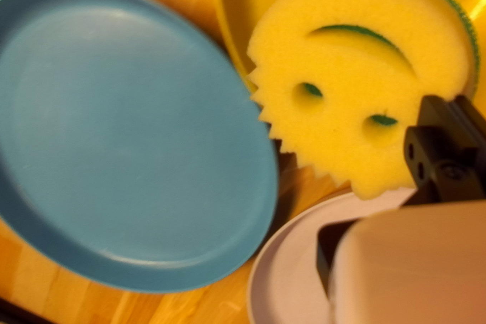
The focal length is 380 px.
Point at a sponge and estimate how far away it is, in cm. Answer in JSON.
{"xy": [363, 44], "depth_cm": 15.0}
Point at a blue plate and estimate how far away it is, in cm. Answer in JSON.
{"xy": [114, 144], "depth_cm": 29.3}
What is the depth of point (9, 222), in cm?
31.6
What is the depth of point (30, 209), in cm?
32.9
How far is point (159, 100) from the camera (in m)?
0.270
